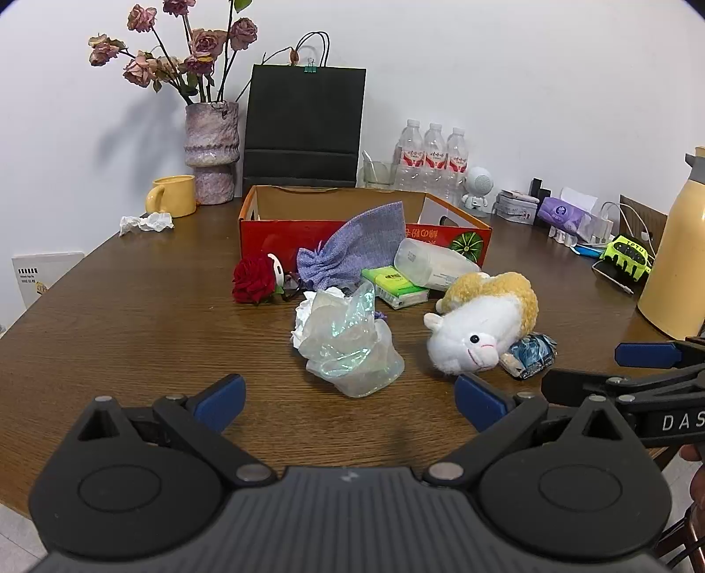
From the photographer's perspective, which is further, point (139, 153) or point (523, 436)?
point (139, 153)

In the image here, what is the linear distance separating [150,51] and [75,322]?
0.766m

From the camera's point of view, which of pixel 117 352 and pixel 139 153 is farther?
pixel 139 153

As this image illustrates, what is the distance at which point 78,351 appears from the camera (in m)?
0.229

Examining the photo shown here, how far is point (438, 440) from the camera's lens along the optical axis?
20.3 cm

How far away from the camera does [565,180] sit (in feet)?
2.884

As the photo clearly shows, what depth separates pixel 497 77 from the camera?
0.712 meters

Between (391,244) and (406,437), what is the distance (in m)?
0.241

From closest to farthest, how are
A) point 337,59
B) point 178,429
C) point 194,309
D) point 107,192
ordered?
point 178,429 → point 194,309 → point 337,59 → point 107,192

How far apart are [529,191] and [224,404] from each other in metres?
1.052

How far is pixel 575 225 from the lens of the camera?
661mm

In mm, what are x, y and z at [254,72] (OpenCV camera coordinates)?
(-208, -483, 571)

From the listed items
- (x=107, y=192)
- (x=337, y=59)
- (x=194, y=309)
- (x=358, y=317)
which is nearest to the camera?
(x=358, y=317)

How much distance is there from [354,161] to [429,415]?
1.986 feet

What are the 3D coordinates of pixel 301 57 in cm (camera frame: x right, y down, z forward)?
(-12.3, -58.5, 64.8)

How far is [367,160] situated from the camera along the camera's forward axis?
2.594 ft

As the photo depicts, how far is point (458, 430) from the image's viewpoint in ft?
0.692

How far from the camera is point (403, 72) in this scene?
0.694 m

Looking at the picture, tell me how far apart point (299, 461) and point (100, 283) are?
0.358m

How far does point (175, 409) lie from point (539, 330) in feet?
1.212

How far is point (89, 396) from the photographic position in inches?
7.44

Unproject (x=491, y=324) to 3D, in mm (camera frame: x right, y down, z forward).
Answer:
(107, 22, 236)
